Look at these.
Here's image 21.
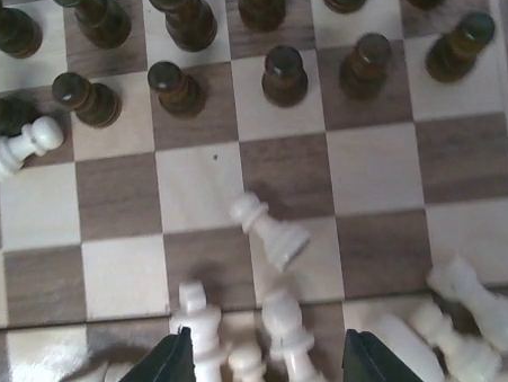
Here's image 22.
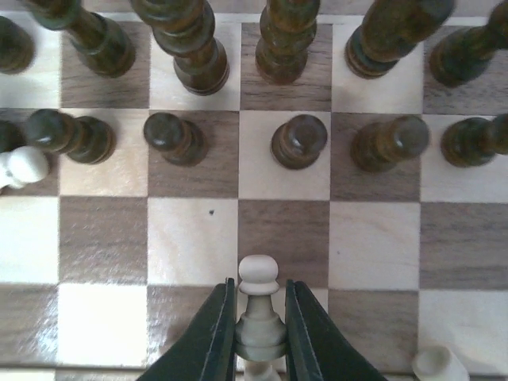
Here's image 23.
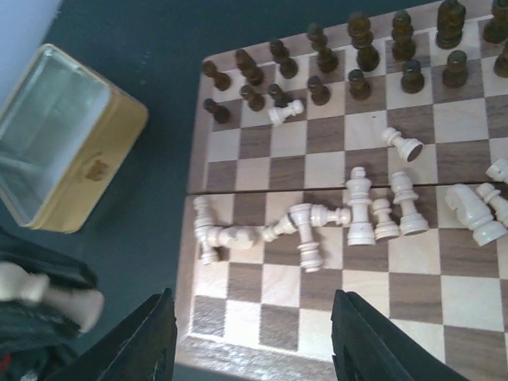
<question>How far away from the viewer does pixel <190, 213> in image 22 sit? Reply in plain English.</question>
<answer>Approximately 4.1 inches.</answer>
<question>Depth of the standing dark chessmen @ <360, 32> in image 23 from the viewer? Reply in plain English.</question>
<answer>Looks like 9.2 inches.</answer>
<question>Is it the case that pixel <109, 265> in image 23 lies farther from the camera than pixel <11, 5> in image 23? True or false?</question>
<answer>False</answer>
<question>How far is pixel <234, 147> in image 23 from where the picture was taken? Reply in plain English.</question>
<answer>That's 12.2 inches.</answer>
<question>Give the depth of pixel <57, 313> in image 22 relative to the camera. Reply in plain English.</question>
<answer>Roughly 4.1 inches.</answer>
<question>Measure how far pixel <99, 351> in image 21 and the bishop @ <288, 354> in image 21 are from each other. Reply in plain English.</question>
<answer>Approximately 2.7 inches.</answer>
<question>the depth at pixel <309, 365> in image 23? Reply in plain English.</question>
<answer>The depth is 9.5 inches.</answer>
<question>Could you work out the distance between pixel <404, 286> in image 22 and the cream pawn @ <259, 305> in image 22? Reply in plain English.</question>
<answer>It comes to 2.1 inches.</answer>
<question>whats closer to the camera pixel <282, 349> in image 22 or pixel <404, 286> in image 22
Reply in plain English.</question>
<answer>That's pixel <282, 349> in image 22.</answer>
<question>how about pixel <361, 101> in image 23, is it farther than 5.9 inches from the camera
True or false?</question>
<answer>True</answer>
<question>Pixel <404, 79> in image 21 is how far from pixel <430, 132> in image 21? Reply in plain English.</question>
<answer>approx 0.8 inches</answer>
